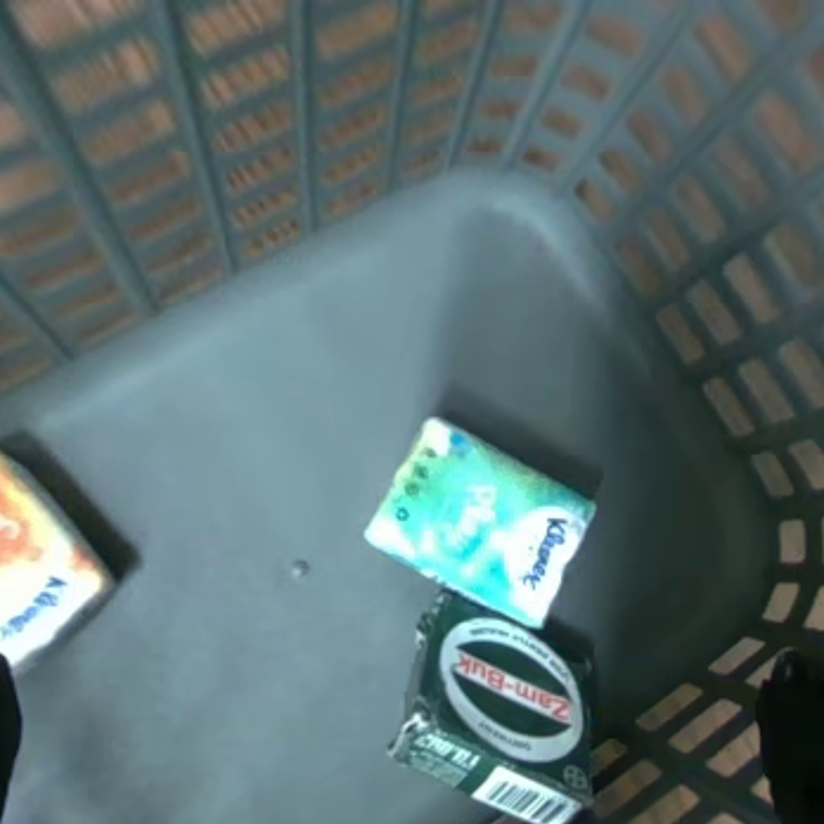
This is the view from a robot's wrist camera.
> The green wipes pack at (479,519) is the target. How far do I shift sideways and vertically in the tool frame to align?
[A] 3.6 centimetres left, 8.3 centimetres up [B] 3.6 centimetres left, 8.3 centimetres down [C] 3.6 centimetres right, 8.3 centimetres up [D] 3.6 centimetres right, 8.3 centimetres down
D
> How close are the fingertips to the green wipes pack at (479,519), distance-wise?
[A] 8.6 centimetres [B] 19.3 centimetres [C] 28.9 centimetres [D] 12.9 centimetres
B
